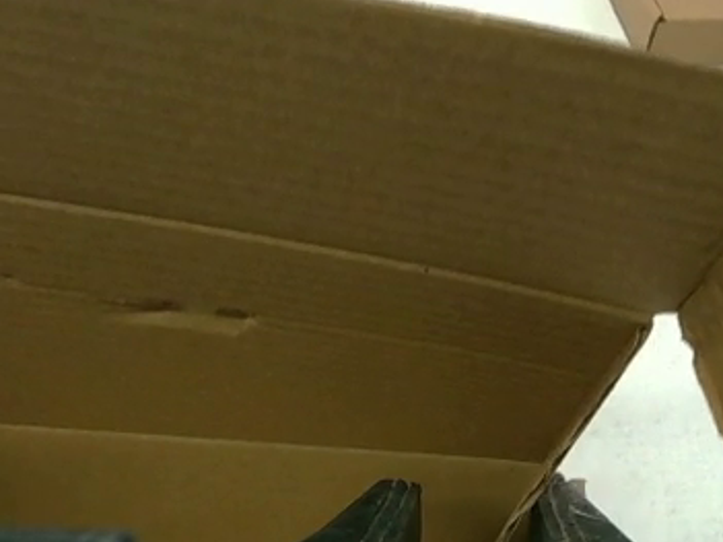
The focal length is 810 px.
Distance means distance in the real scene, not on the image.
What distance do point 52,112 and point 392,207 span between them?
4.4 centimetres

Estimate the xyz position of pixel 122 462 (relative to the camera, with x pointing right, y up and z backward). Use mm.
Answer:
(-53, -43, -195)

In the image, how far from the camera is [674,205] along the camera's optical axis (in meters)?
0.103

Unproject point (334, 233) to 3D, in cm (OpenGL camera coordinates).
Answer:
(-0.3, 0.5, -11.7)

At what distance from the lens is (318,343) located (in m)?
0.145

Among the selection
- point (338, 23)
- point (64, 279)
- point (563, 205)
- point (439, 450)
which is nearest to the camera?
point (338, 23)

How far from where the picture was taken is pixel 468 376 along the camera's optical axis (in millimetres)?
146

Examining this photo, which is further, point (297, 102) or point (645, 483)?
point (645, 483)

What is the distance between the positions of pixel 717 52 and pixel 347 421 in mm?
276

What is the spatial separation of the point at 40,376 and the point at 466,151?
111 millimetres

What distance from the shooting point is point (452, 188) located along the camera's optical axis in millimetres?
106

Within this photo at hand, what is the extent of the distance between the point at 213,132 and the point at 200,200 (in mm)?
15

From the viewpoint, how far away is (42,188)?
0.395 feet

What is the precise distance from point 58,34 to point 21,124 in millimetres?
19

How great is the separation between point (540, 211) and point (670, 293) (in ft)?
0.092

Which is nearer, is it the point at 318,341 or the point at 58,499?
the point at 318,341

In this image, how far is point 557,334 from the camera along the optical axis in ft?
0.432

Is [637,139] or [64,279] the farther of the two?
[64,279]

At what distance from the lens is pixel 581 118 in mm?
92

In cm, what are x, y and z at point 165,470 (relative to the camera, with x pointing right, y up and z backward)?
(-4.3, -4.5, -19.4)

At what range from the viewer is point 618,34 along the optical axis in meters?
0.366

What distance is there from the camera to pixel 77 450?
196 millimetres

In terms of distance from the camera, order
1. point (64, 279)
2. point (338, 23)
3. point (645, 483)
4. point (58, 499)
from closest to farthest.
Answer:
point (338, 23) < point (64, 279) < point (58, 499) < point (645, 483)
